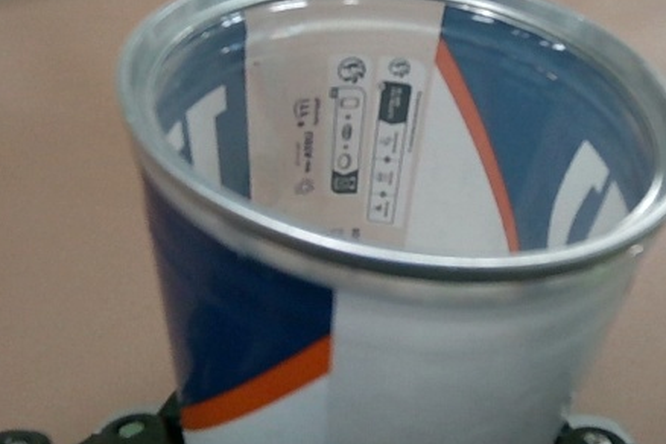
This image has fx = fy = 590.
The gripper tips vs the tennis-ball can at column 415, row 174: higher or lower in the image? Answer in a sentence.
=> The gripper tips are lower in the image.
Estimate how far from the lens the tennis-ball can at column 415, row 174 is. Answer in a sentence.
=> The distance from the camera to the tennis-ball can is 0.17 metres.
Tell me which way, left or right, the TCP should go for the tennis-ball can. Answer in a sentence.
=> To line up with the tennis-ball can, the gripper must shift right.
